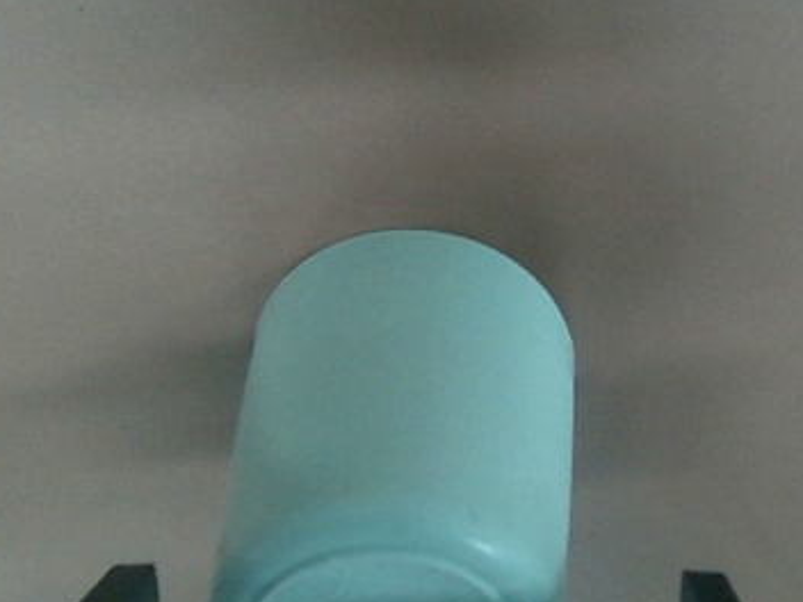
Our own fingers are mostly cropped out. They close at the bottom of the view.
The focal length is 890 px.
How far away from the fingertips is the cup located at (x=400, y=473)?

My estimate: 4 centimeters.

